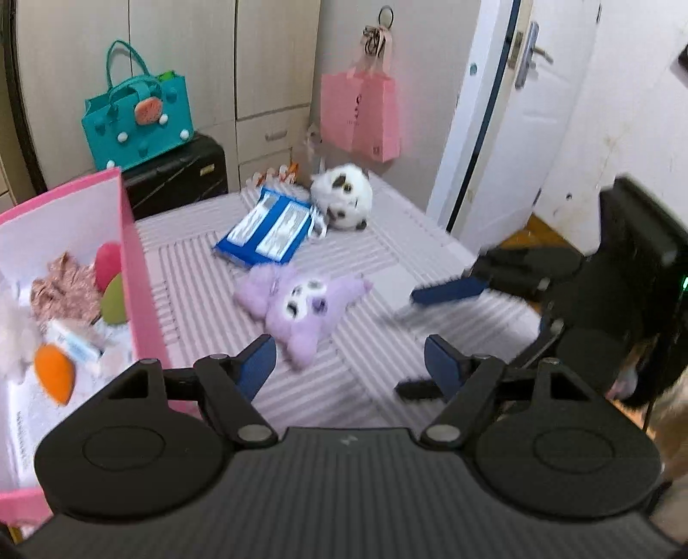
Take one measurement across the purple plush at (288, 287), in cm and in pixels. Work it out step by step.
Physical size ~ 8.8 cm
Edges: (260, 264), (335, 326)
Apparent size = sqrt((335 - 260)**2 + (326 - 264)**2) = 97 px
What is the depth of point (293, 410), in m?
0.23
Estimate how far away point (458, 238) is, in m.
1.09
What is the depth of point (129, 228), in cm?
23.0
